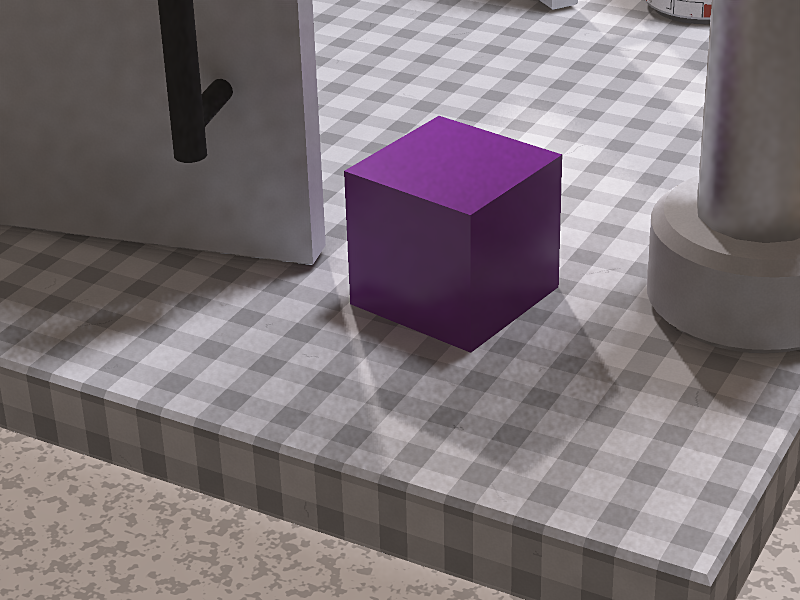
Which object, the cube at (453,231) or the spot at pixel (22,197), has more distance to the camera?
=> The spot at pixel (22,197)
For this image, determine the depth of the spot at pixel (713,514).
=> About 48.7 centimeters
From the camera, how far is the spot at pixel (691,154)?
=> About 67.7 centimeters
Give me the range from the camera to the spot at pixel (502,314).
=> About 56.9 centimeters
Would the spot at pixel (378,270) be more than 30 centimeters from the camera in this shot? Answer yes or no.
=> Yes
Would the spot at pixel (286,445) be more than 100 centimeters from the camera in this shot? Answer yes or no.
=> No
